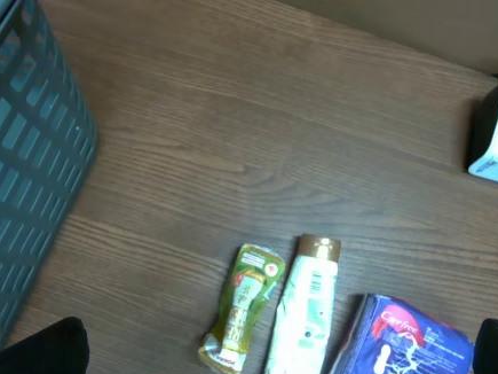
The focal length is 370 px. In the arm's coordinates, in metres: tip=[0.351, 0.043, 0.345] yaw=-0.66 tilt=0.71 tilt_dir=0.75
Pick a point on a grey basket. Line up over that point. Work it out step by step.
Grey basket: at (2, 133)
Spot straight below the gripper: (233, 308)
Error right in the picture: about -0.167 m
Error up in the picture: about 0.119 m
Picture right, in the arm's axes = (cos(yaw), sin(yaw)) = (cos(-0.66), sin(-0.66)) = (0.790, -0.613)
Picture up, in the arm's axes = (-sin(yaw), cos(yaw)) = (0.613, 0.790)
Move = error right * picture right + error up * picture up = -0.167 * (0.790, -0.613) + 0.119 * (0.613, 0.790) = (-0.059, 0.196) m
Goal = tip + move = (0.351, 0.043) + (-0.059, 0.196) = (0.292, 0.239) m
Length of the move = sqrt((-0.059)^2 + 0.196^2) = 0.205 m
Lined up to begin with (within 0.02 m)? 0.205 >= 0.02, so no
